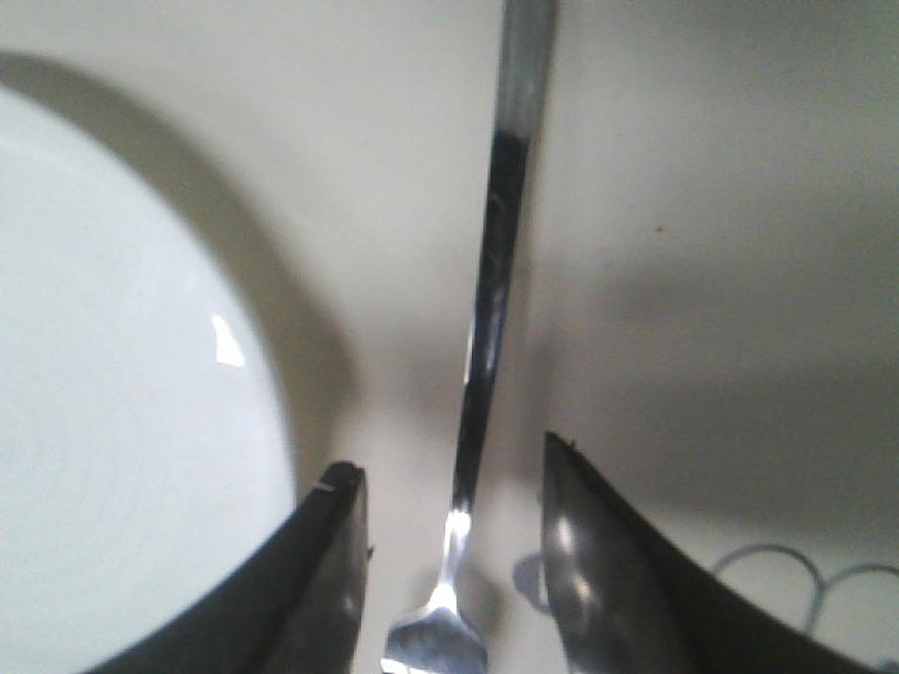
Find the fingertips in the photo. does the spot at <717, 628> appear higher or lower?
lower
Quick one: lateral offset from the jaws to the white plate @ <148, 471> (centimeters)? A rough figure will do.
left: 8 cm
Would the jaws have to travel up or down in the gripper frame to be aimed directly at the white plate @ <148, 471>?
down
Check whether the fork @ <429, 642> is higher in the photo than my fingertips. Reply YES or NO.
NO
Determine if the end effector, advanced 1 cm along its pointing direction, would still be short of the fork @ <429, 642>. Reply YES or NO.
YES
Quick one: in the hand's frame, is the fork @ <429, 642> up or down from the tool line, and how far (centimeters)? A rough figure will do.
down: 5 cm
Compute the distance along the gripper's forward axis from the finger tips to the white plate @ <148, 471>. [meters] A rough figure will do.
approximately 0.05 m
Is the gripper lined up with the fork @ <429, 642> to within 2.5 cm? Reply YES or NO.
NO
